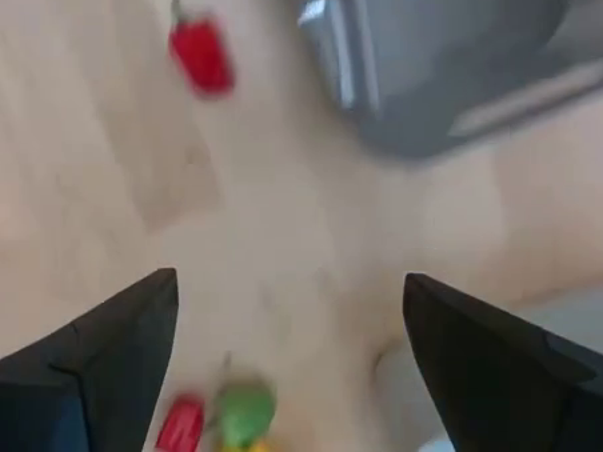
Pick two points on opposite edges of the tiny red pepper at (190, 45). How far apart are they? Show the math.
Physical span: about 2.3 cm
Edge pixels: (171, 52), (220, 35)
Span in pixels = sqrt((220 - 171)^2 + (52 - 35)^2) = 52 px
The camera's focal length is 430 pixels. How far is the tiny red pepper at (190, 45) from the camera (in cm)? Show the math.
Depth = focal length * physical span / span in pixels = 430 * 2.3 / 52 = 19.0 cm
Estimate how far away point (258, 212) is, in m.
0.236
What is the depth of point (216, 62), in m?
0.194
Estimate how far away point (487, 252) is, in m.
0.238
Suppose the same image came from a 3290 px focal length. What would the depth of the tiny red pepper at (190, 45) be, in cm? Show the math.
Depth = focal length * physical span / span in pixels = 3290 * 2.3 / 52 = 145.5 cm
